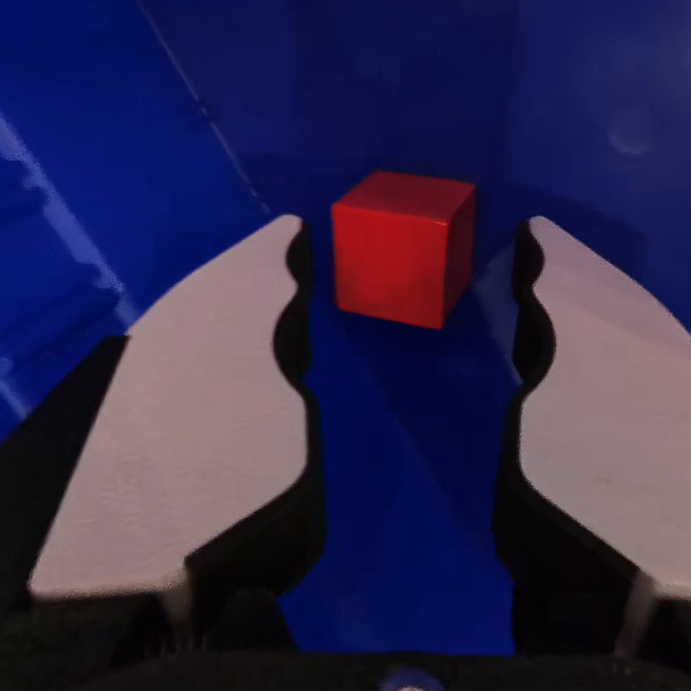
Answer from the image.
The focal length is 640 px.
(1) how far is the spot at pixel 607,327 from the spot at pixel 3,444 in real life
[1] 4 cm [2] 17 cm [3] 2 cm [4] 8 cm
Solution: [4] 8 cm
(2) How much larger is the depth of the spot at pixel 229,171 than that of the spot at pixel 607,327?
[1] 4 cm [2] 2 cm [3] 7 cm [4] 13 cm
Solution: [3] 7 cm
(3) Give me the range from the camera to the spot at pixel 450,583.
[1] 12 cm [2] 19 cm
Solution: [2] 19 cm
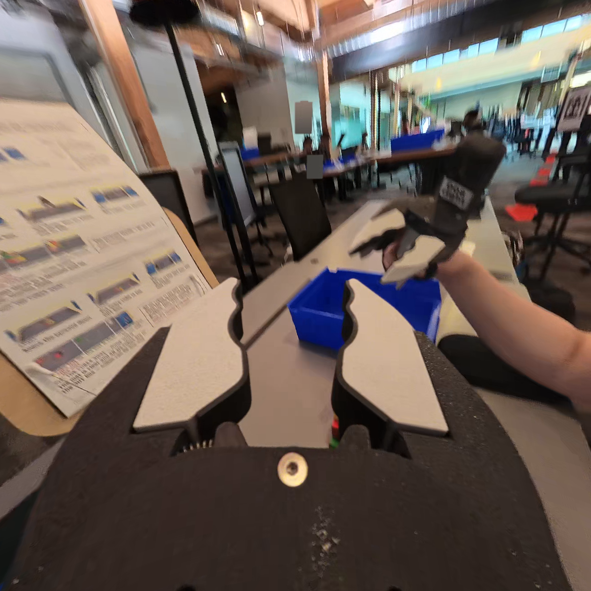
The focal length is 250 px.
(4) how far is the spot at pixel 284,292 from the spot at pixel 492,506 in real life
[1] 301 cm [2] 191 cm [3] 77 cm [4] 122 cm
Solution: [3] 77 cm
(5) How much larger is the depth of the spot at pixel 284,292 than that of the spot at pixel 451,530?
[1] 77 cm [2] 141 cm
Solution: [1] 77 cm
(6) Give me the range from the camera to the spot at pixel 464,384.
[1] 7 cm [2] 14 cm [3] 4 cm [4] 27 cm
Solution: [1] 7 cm
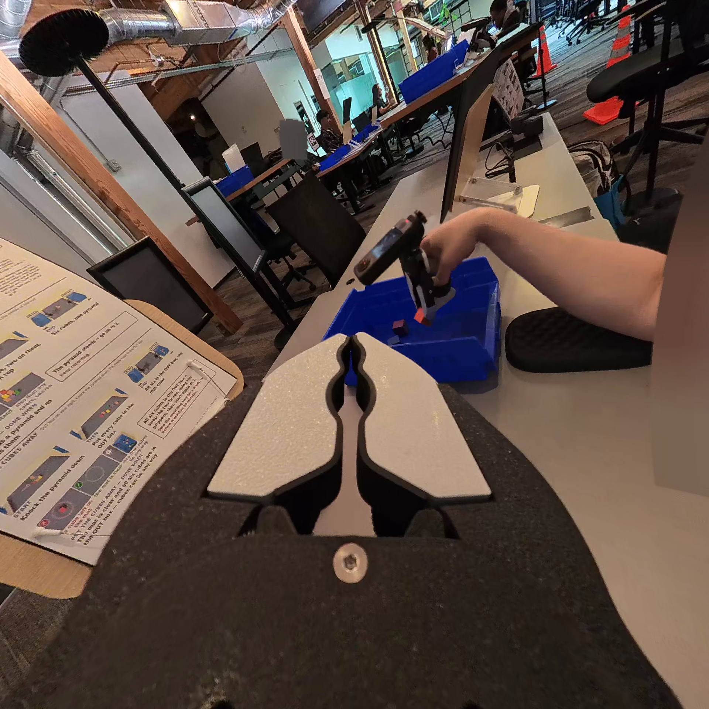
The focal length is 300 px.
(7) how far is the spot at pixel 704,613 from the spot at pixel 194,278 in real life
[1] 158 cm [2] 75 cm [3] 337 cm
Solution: [3] 337 cm
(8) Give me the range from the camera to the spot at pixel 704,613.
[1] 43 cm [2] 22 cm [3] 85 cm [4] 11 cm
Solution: [2] 22 cm
